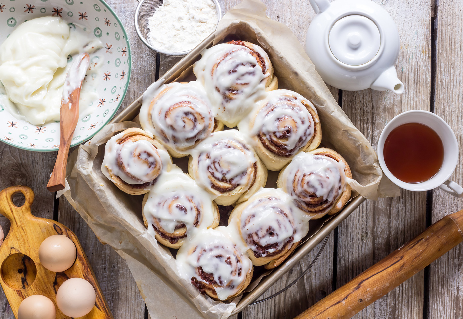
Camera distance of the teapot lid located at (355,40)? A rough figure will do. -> The teapot lid located at (355,40) sits about 51 cm away.
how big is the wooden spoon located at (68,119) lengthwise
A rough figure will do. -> Maybe 15 cm.
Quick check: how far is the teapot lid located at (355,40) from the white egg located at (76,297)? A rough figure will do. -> It comes to 41 cm.
